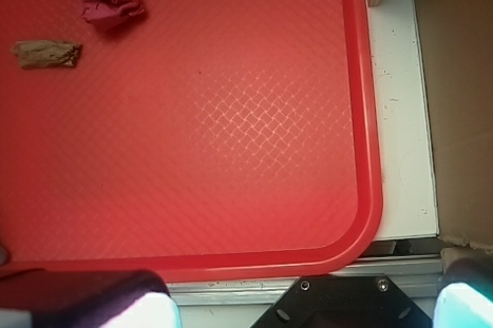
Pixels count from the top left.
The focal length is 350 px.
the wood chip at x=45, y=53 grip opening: 2.8 cm.
